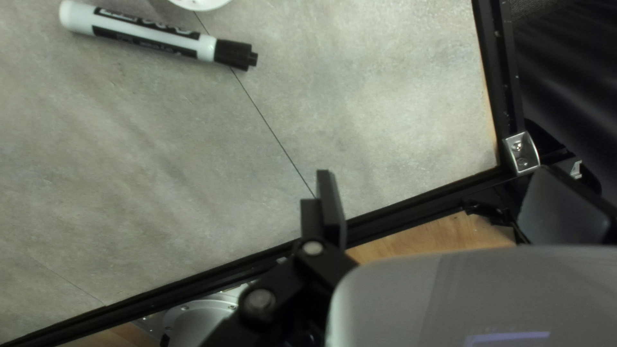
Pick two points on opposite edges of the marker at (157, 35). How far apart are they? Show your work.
Physical size ≈ 1.6 cm
Edges: (154, 48), (160, 23)
Size in pixels = sqrt((160 - 154)^2 + (48 - 23)^2) = 26 px
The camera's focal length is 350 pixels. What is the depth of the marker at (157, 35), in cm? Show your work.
Depth = focal length * physical size / size in pixels = 350 * 1.6 / 26 = 21.5 cm
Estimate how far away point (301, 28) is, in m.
0.23
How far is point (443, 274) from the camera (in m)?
0.08
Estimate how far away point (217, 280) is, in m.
0.38
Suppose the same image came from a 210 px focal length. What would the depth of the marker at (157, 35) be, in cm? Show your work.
Depth = focal length * physical size / size in pixels = 210 * 1.6 / 26 = 12.9 cm
